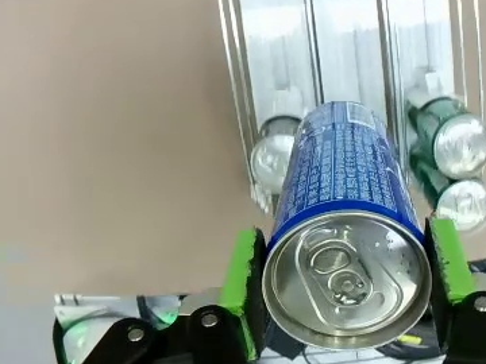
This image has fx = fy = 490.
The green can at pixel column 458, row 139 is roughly 5cm across.
